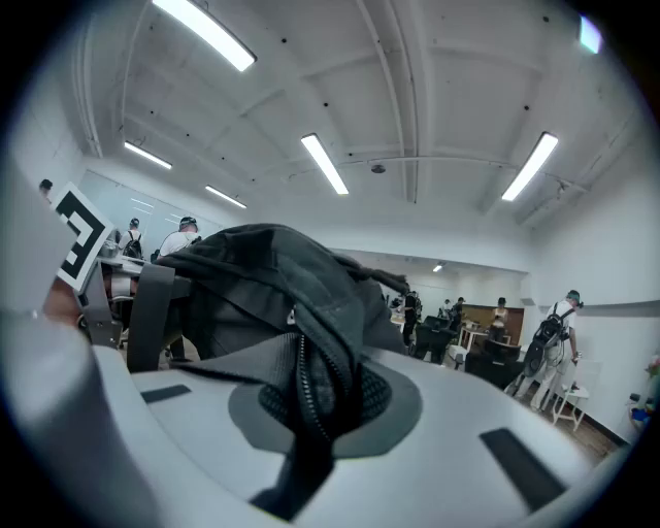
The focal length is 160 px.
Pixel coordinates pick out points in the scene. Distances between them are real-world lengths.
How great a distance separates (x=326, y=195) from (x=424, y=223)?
9.114ft

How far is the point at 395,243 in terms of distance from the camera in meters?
3.344

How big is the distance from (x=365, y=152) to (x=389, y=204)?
1472 millimetres

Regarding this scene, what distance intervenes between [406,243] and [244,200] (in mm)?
5211

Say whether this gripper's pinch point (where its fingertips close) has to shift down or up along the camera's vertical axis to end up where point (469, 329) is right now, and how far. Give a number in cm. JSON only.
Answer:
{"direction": "down", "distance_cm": 173.1}

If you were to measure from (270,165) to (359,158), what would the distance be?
221.5cm

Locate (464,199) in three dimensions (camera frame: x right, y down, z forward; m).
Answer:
(2.983, -1.488, 2.738)

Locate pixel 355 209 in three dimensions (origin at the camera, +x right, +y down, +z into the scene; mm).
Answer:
(583, -1447, 3905)

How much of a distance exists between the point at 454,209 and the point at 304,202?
4095 mm

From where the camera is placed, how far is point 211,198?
12.791ft

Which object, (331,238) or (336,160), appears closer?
(336,160)

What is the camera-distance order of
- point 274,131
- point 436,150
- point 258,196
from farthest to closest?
point 258,196 → point 274,131 → point 436,150

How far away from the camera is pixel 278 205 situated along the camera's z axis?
503.7 cm

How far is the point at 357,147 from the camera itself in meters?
2.442

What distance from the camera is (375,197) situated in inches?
147.01

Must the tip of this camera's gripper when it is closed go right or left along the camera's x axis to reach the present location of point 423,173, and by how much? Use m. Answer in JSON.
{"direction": "right", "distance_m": 1.694}

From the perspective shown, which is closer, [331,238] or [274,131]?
[274,131]

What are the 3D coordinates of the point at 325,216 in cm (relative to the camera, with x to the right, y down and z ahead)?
(-21.4, -137.7, 422.9)

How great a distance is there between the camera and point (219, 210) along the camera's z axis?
4187 mm

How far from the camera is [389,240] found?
3.420 metres

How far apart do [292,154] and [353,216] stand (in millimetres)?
2075

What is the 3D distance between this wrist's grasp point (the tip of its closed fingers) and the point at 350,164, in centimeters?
254.1

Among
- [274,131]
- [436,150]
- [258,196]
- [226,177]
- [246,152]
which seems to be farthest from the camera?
[258,196]

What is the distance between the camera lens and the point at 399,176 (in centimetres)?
287.7

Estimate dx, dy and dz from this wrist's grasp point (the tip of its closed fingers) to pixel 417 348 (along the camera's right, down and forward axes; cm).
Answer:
(129.2, 121.7, 193.1)

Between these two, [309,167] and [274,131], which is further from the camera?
[309,167]

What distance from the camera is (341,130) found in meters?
2.135
